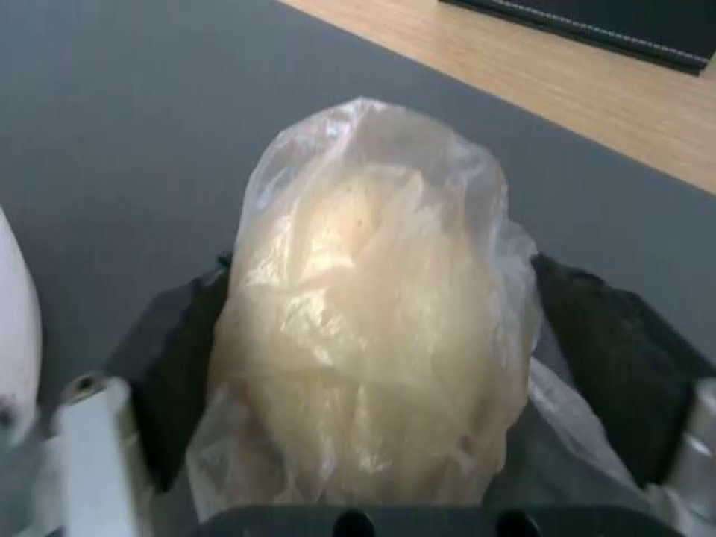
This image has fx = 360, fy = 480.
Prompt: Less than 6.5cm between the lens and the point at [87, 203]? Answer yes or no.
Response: No.

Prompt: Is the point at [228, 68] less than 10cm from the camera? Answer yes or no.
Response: No.

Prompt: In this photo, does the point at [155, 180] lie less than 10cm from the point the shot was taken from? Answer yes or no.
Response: No.

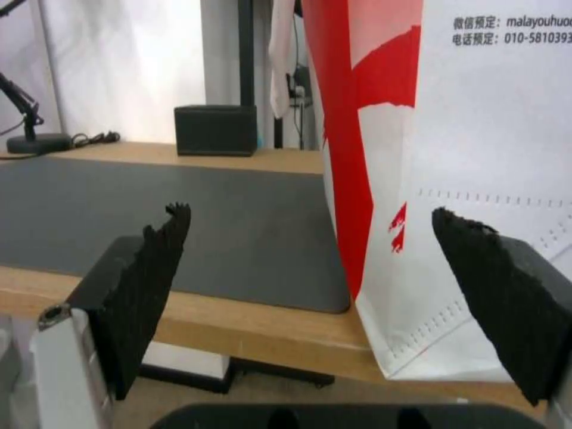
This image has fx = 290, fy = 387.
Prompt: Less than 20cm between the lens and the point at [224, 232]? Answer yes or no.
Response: No.

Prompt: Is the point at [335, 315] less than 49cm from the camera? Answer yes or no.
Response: Yes.

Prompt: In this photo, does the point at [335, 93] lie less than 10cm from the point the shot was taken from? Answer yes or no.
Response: No.

